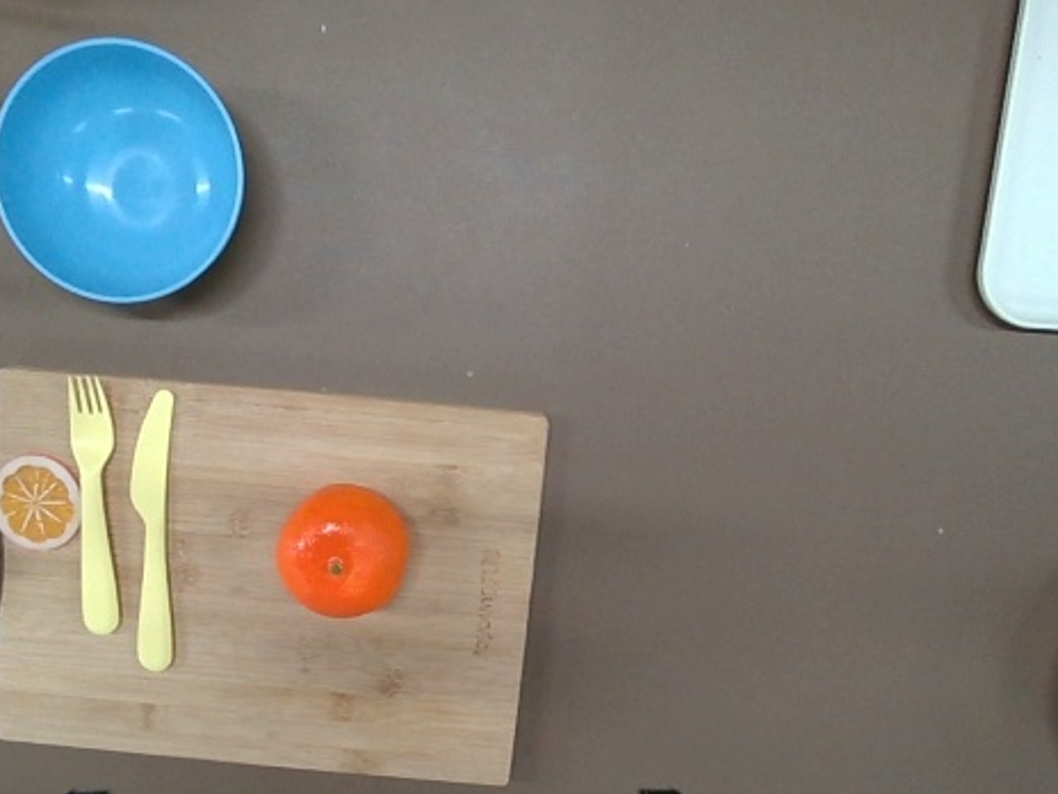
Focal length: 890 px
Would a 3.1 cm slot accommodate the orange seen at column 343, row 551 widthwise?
No.
